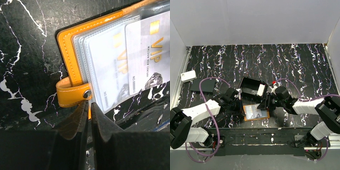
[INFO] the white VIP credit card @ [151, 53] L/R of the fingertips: Right
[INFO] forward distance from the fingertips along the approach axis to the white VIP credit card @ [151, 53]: 4.3 cm
